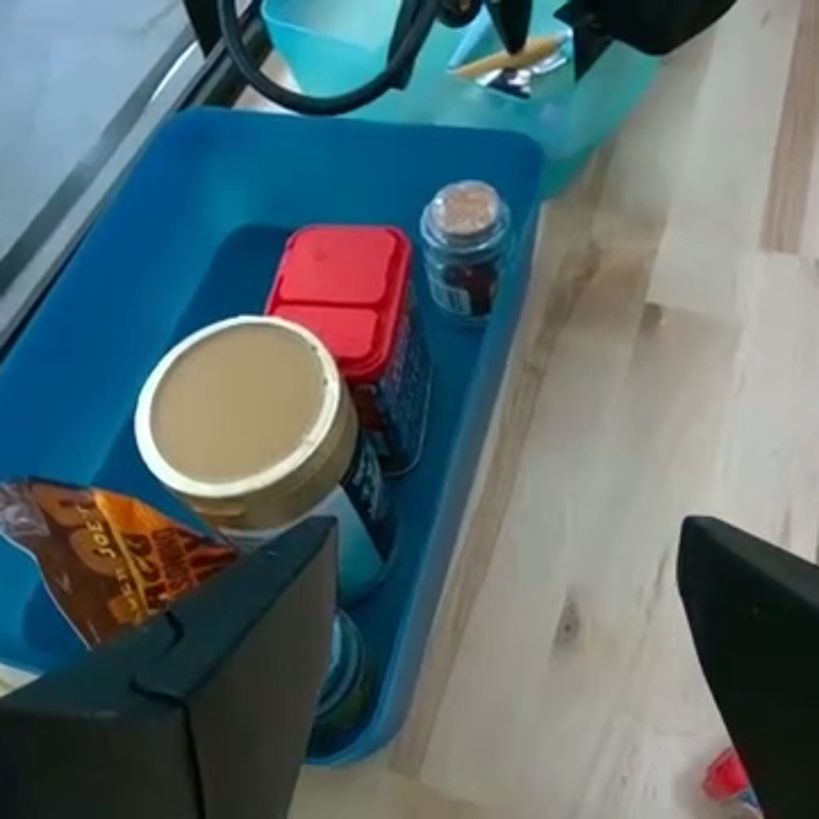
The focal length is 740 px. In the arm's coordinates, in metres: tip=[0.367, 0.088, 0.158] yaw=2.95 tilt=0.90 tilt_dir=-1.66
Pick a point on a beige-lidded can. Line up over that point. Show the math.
Beige-lidded can: at (242, 419)
Going straight down, the gripper lands at: (541, 726)
Offset right in the picture ≈ -0.077 m
Offset up in the picture ≈ 0.066 m
Picture right, in the arm's axes = (cos(yaw), sin(yaw)) = (cos(2.95), sin(2.95)) = (-0.982, 0.190)
Picture up, in the arm's axes = (-sin(yaw), cos(yaw)) = (-0.190, -0.982)
Move = offset right * picture right + offset up * picture up = -0.077 * (-0.982, 0.190) + 0.066 * (-0.190, -0.982) = (0.063, -0.079) m
Goal = tip + move = (0.367, 0.088) + (0.063, -0.079) = (0.430, 0.009) m
Distance to move = sqrt(0.063^2 + (-0.079)^2) = 0.101 m
Lined up before moving (within 0.02 m)? 0.101 >= 0.02, so no
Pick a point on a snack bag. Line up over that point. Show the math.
Snack bag: at (101, 547)
Going straight down, the gripper lands at: (541, 726)
Offset right in the picture ≈ -0.119 m
Offset up in the picture ≈ 0.035 m
Picture right, in the arm's axes = (cos(yaw), sin(yaw)) = (cos(2.95), sin(2.95)) = (-0.982, 0.190)
Picture up, in the arm's axes = (-sin(yaw), cos(yaw)) = (-0.190, -0.982)
Move = offset right * picture right + offset up * picture up = -0.119 * (-0.982, 0.190) + 0.035 * (-0.190, -0.982) = (0.110, -0.057) m
Goal = tip + move = (0.367, 0.088) + (0.110, -0.057) = (0.477, 0.031) m
Distance to move = sqrt(0.110^2 + (-0.057)^2) = 0.124 m
Lined up before moving (within 0.02 m)? 0.124 >= 0.02, so no
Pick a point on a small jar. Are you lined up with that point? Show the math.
Small jar: at (462, 240)
Going straight down, the gripper lands at: (541, 726)
Offset right in the picture ≈ -0.019 m
Offset up in the picture ≈ 0.177 m
Picture right, in the arm's axes = (cos(yaw), sin(yaw)) = (cos(2.95), sin(2.95)) = (-0.982, 0.190)
Picture up, in the arm's axes = (-sin(yaw), cos(yaw)) = (-0.190, -0.982)
Move = offset right * picture right + offset up * picture up = -0.019 * (-0.982, 0.190) + 0.177 * (-0.190, -0.982) = (-0.015, -0.177) m
Goal = tip + move = (0.367, 0.088) + (-0.015, -0.177) = (0.352, -0.089) m
Distance to move = sqrt((-0.015)^2 + (-0.177)^2) = 0.178 m
Lined up (within 0.02 m)? 0.178 >= 0.02, so no
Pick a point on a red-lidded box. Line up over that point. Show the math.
Red-lidded box: at (342, 294)
Going straight down, the gripper lands at: (541, 726)
Offset right in the picture ≈ -0.059 m
Offset up in the picture ≈ 0.129 m
Picture right, in the arm's axes = (cos(yaw), sin(yaw)) = (cos(2.95), sin(2.95)) = (-0.982, 0.190)
Picture up, in the arm's axes = (-sin(yaw), cos(yaw)) = (-0.190, -0.982)
Move = offset right * picture right + offset up * picture up = -0.059 * (-0.982, 0.190) + 0.129 * (-0.190, -0.982) = (0.033, -0.138) m
Goal = tip + move = (0.367, 0.088) + (0.033, -0.138) = (0.400, -0.050) m
Distance to move = sqrt(0.033^2 + (-0.138)^2) = 0.142 m
Lined up before moving (within 0.02 m)? 0.142 >= 0.02, so no
